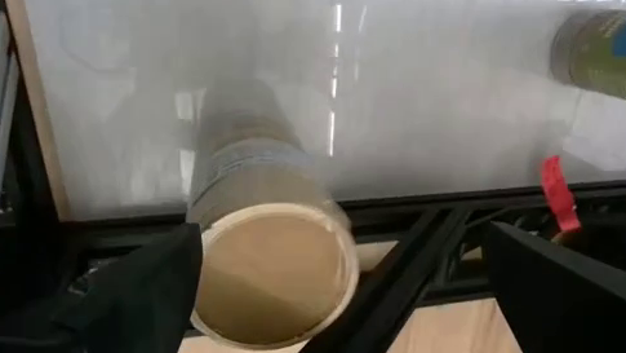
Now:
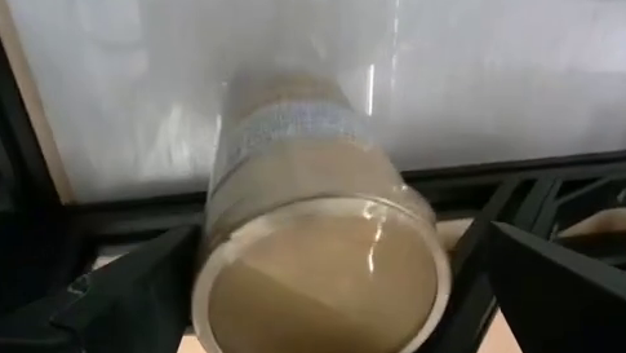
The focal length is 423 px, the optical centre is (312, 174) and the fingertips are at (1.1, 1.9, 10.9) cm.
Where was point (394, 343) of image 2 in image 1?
[319, 314]
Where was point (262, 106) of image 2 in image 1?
[232, 141]
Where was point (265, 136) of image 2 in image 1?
[235, 163]
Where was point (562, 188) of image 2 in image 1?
[471, 215]
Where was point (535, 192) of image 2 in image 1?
[450, 218]
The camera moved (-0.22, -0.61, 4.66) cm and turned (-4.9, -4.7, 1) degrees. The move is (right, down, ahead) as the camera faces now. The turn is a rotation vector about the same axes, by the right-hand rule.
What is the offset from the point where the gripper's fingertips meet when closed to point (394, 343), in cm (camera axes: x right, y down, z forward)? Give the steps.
Same point in image 1: (319, 314)
Lens distortion: small
With the camera's turn undone = (319, 314) rotated by (4.9, 4.7, -1) degrees = (355, 275)
Parallax in y = 275 - 343 = -68 px
Pixels from centre = 275 - 174 = 101 px
Depth = (focal length × move down - pixels from centre × move ahead) / parallax = (423 × (-0.61) - 101 × 4.66) / (-68) = (-258.03 - 470.66) / (-68) = -728.69 / (-68) = 10.7 cm
Right of the camera = (x - centre x) × depth / focal length = (394 - 312) × 10.7 / 423 = 2.1 cm
Down from the camera = (y - centre y) × depth / focal length = (343 - 174) × 10.7 / 423 = 4.3 cm
Offset = (right, down, depth) - fingertips = (2.1, 4.3, 10.7) - (1.1, 1.9, 10.9) = (1.0, 2.4, -0.2) cm
Between the fingers? no
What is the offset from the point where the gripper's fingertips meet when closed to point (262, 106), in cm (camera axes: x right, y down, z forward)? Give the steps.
Same point in image 1: (232, 141)
Lens distortion: small
With the camera's turn undone = (232, 141) rotated by (4.9, 4.7, -1) degrees = (266, 106)
Parallax in x = 266 - 262 = 4 px, too small to triangulate
Estimated depth ≈ 13.9 cm
Right of the camera = (x - centre x) × depth / focal length = (262 - 312) × 13.9 / 423 = -1.6 cm
Down from the camera = (y - centre y) × depth / focal length = (106 - 174) × 13.9 / 423 = -2.2 cm
Offset = (right, down, depth) - fingertips = (-1.6, -2.2, 13.9) - (1.1, 1.9, 10.9) = (-2.7, -4.1, 3.0) cm
Between the fingers? no
